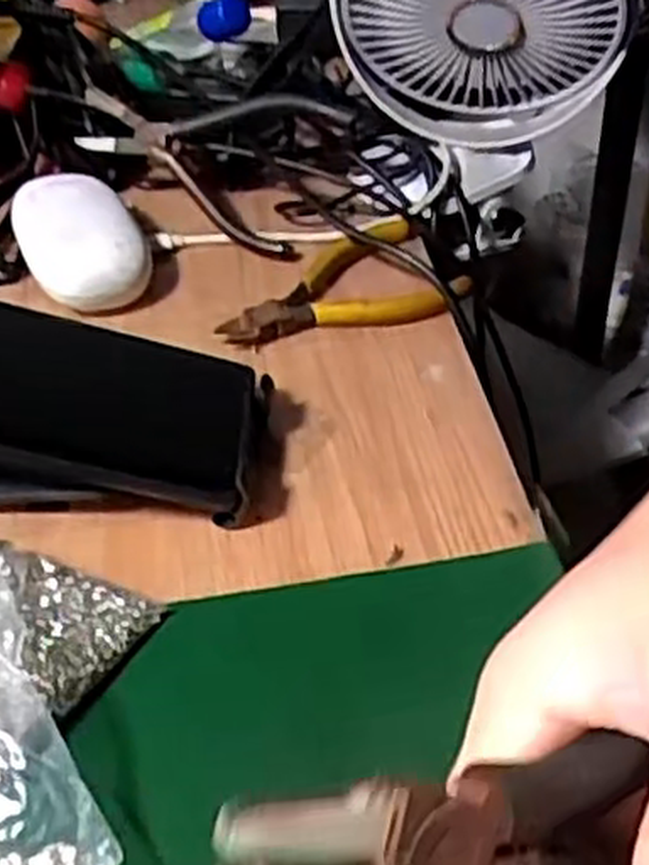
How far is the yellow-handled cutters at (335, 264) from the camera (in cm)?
49.4
